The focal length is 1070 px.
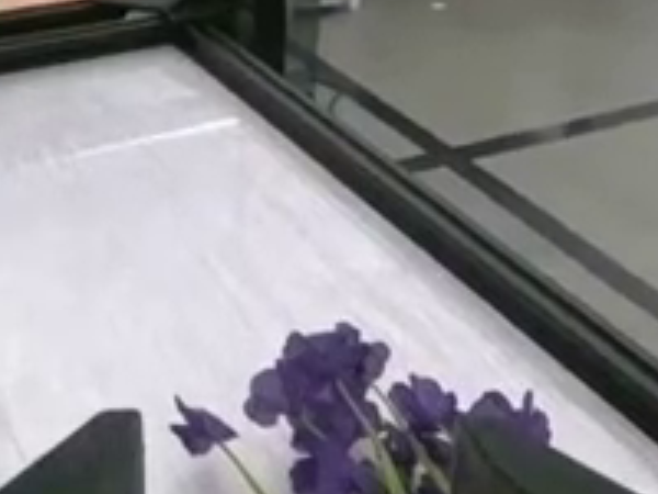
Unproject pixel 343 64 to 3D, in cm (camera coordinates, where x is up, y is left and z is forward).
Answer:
(49.7, -3.1, 294.2)

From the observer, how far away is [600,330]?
47.3 centimetres

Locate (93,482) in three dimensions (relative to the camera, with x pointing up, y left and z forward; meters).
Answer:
(-0.019, 0.019, 0.083)

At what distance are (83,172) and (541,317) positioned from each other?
26.5 cm

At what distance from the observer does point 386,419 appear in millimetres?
392

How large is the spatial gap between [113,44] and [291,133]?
0.574 feet

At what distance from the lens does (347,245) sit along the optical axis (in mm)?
547

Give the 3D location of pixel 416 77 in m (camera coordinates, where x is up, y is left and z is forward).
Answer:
(0.448, -0.221, 2.879)

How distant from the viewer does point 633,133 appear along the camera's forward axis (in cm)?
265.8

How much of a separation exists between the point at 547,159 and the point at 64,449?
2.488m

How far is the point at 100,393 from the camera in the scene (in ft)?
1.427

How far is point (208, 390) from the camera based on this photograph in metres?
0.442

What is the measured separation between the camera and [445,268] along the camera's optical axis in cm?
53.2

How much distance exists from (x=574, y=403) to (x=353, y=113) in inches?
88.12

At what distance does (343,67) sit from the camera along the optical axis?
291.9 cm

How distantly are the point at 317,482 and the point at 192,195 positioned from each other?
250 millimetres

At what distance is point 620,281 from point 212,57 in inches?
60.51

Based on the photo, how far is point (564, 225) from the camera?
2.274 m
